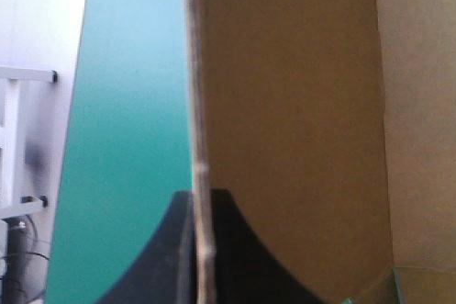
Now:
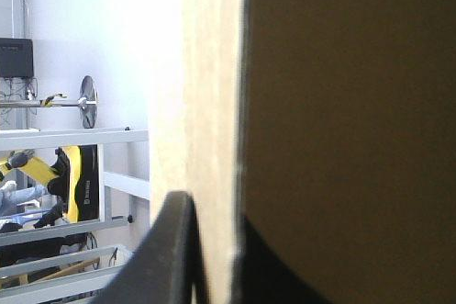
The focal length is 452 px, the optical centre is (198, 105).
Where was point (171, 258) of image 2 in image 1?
on the gripper
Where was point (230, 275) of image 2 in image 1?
on the gripper
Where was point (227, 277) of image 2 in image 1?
on the gripper
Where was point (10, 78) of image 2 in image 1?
out of view
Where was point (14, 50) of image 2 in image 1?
out of view
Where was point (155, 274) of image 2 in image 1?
on the gripper
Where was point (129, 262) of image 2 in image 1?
on the gripper
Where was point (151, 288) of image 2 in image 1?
on the gripper
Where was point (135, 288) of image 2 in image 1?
on the gripper
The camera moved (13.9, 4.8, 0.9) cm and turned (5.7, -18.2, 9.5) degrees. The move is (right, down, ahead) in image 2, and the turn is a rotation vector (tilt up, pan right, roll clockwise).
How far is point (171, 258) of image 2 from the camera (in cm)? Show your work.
Same point in image 1: it moves with the camera, so can't triangulate
Depth by eye ≈ 8.3 cm
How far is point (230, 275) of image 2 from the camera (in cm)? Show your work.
Same point in image 1: it moves with the camera, so can't triangulate
Depth by eye ≈ 7.7 cm
